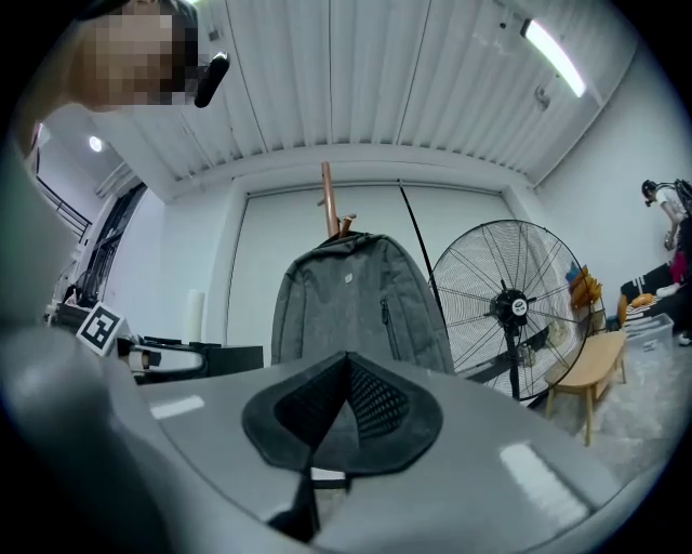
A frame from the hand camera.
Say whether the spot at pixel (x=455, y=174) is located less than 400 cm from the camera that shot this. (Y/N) Y.
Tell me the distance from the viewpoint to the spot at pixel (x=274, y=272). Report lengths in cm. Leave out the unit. 128
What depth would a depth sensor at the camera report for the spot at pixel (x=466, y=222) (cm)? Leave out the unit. 153
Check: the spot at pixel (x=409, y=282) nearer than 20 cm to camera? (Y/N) N.
